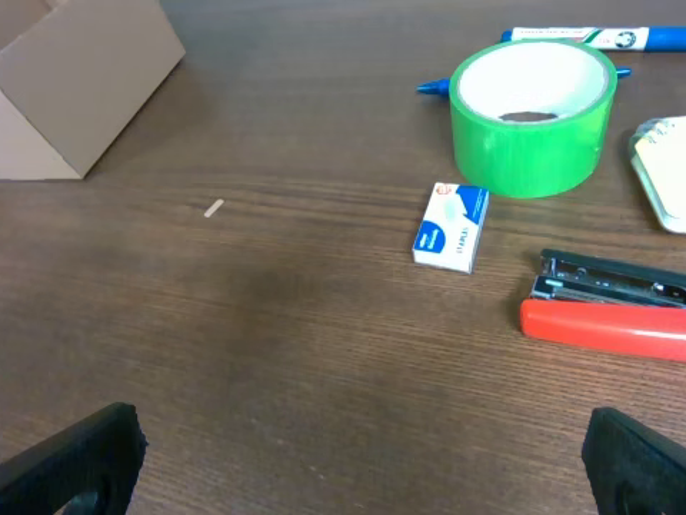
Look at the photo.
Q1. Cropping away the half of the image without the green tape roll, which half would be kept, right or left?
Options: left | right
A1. right

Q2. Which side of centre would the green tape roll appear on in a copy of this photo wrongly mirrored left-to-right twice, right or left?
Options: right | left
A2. right

